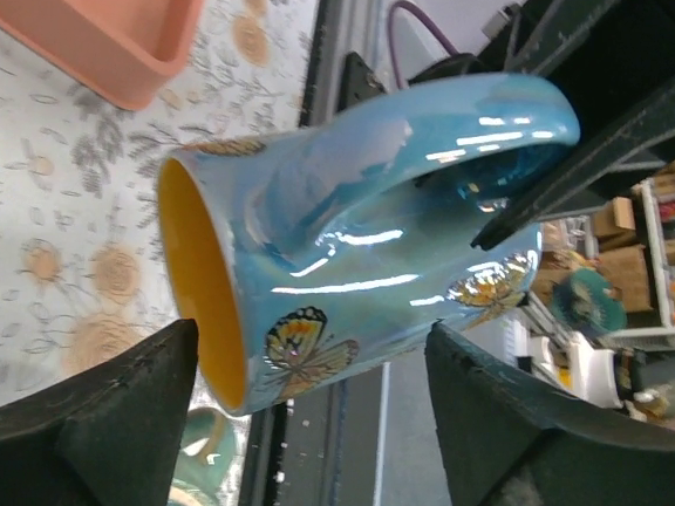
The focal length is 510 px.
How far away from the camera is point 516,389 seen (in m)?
0.09

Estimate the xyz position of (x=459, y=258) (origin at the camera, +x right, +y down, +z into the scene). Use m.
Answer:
(0.034, 0.002, 0.141)

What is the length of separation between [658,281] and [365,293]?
12.803 feet

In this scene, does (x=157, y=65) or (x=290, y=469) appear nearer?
(x=157, y=65)

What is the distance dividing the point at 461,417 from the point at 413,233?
0.05 meters

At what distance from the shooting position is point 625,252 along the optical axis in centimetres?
360.5

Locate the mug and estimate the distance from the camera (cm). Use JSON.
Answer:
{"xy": [343, 246], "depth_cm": 12.1}

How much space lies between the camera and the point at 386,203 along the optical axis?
0.13m

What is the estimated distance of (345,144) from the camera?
0.323ft

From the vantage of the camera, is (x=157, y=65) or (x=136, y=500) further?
(x=157, y=65)

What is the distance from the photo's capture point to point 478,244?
136mm

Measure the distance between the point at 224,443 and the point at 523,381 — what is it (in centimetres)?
13.9

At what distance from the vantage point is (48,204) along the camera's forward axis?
0.24 meters

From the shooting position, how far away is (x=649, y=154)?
160mm

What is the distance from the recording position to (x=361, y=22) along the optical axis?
542 mm

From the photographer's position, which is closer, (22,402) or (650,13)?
(22,402)

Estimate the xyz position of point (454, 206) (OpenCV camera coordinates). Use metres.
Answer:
(0.031, -0.012, 0.137)

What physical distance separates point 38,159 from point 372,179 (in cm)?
20.8
